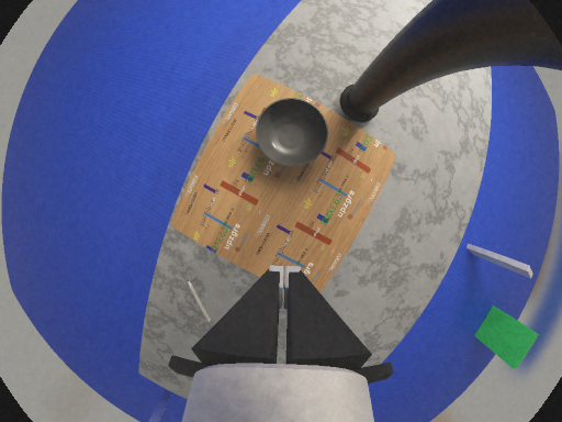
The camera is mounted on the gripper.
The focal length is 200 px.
### Where is the bowl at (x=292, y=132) vertically relative to where my hand is pointing, in the wrist camera image? A rough figure will do. Don't use digits.
Five centimetres up.

### In the left-right direction, how far is the pen from the fingers? A rough figure will do. Don't use digits.
Twenty-one centimetres left.

### From the tips of the fingers, how far is it to the point at (x=183, y=225)? A rough figure will do. Don't use digits.
Thirty-eight centimetres.

### Is 50 centimetres more than the distance from the fingertips to the point at (x=278, y=218)? (yes/no)
Yes.

### Before grasping the bowl, should you move the gripper right? (yes/no)
Yes.

### Do I correct left or right to get aligned with the point at (x=225, y=189)?
Left.

